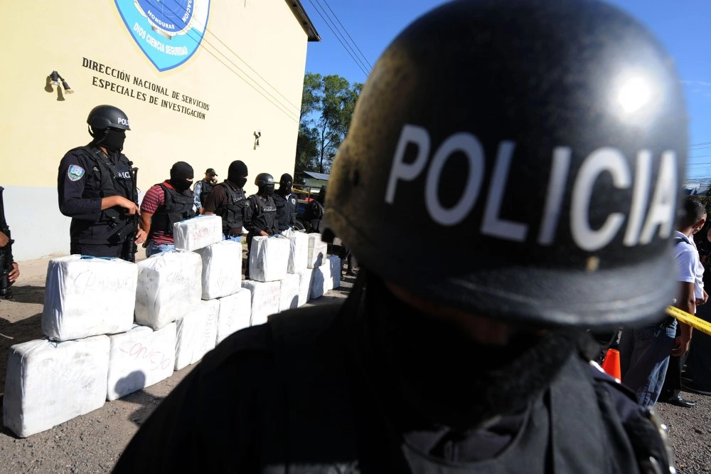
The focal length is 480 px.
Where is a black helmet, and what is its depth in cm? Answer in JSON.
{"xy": [107, 118], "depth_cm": 323.9}
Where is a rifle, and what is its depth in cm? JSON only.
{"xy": [134, 216], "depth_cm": 357.4}
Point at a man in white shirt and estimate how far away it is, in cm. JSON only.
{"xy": [663, 334], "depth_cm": 314.7}
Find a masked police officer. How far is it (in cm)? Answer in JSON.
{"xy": [101, 189], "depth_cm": 323.3}
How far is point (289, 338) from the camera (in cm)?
117.6
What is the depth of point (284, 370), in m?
1.130
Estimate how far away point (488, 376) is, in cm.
108.9
